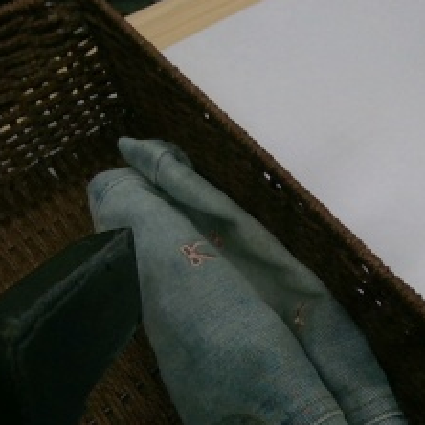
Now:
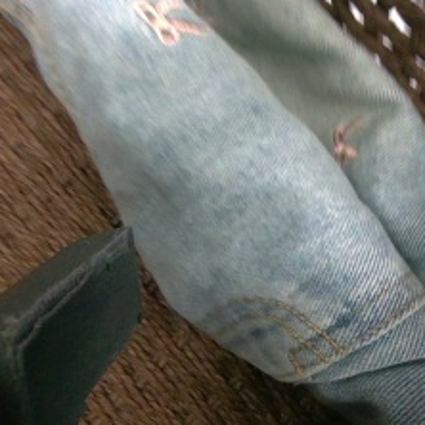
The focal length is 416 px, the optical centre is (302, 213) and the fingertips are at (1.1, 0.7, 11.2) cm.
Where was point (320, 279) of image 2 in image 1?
[272, 399]
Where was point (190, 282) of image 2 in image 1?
[200, 407]
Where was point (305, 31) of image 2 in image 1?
[271, 256]
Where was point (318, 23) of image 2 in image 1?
[278, 252]
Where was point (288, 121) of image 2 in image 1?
[260, 307]
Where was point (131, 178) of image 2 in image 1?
[169, 342]
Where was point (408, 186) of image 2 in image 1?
[333, 343]
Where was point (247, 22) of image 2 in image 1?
[242, 248]
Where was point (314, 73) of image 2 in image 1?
[280, 276]
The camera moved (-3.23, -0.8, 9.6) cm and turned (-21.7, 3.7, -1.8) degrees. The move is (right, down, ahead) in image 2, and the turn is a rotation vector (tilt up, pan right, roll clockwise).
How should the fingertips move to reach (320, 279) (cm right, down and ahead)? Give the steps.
Same point in image 1: (272, 399)
Lens distortion: small
Corrected for the turn = (272, 399) rotated by (21.7, -3.7, 1.8) degrees = (245, 230)
Disparity in x = 245 - 320 = -75 px
Pixels from centre = 245 - 302 = -57 px
Depth = (focal length * move right - pixels from centre * move ahead) / disparity = (416 * (-3.23) - (-57) * 9.6) / (-75) = (-1343.68 - (-547.2)) / (-75) = -796.48 / (-75) = 10.6 cm
Right of the camera = (x - centre x) * depth / focal length = (320 - 302) * 10.6 / 416 = 0.5 cm
Down from the camera = (y - centre y) * depth / focal length = (279 - 213) * 10.6 / 416 = 1.7 cm
Offset = (right, down, depth) - fingertips = (0.5, 1.7, 10.6) - (1.1, 0.7, 11.2) = (-0.6, 1.0, -0.6) cm
Between the fingers? yes
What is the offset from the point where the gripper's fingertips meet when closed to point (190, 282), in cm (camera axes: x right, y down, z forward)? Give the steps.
Same point in image 1: (200, 407)
Lens distortion: small
Corrected for the turn = (200, 407) rotated by (21.7, -3.7, 1.8) degrees = (178, 235)
Disparity in y = 235 - 282 = -47 px
Pixels from centre = 235 - 213 = 22 px
Depth = (focal length * move down - pixels from centre * move ahead) / disparity = (416 * (-0.8) - 22 * 9.6) / (-47) = (-332.8 - 211.2) / (-47) = -544 / (-47) = 11.6 cm
Right of the camera = (x - centre x) * depth / focal length = (190 - 302) * 11.6 / 416 = -3.1 cm
Down from the camera = (y - centre y) * depth / focal length = (282 - 213) * 11.6 / 416 = 1.9 cm
Offset = (right, down, depth) - fingertips = (-3.1, 1.9, 11.6) - (1.1, 0.7, 11.2) = (-4.2, 1.2, 0.4) cm
Between the fingers? maybe
